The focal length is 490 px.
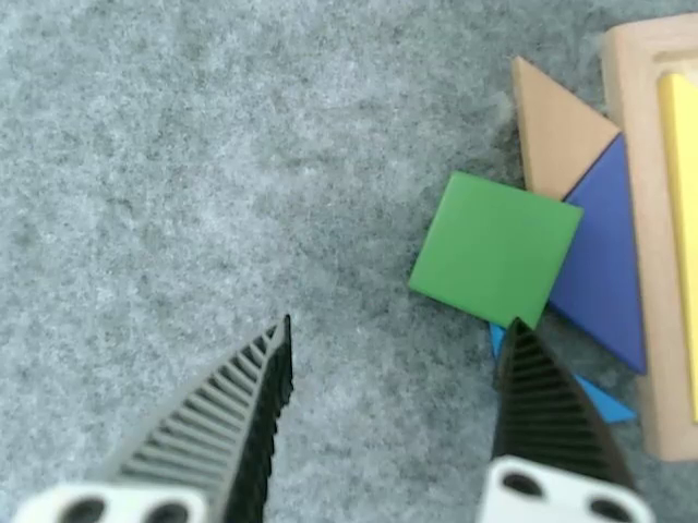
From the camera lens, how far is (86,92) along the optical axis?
6.01 inches

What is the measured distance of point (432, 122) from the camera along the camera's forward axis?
0.142m

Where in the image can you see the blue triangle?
(599, 402)

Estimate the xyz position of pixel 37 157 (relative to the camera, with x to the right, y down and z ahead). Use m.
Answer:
(-0.092, -0.031, 0.154)

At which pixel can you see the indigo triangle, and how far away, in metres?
[605,274], 0.133 metres

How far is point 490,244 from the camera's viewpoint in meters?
0.130

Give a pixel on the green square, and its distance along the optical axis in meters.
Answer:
[496,248], 0.130 meters

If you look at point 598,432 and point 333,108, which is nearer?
point 598,432

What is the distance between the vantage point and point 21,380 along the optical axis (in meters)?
0.156

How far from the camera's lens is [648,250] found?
0.434ft

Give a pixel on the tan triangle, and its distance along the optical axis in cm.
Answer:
(556, 131), 13.5 cm

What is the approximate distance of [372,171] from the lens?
143 millimetres

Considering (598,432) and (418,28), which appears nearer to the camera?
(598,432)

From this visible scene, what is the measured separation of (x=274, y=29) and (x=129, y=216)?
70 millimetres

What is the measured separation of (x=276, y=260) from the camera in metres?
0.147

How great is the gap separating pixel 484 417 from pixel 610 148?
3.25 inches

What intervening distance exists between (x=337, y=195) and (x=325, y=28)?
4.7cm

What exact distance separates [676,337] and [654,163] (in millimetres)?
46

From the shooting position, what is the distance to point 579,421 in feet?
0.310

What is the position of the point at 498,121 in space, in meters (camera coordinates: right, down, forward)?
(0.046, -0.038, 0.141)
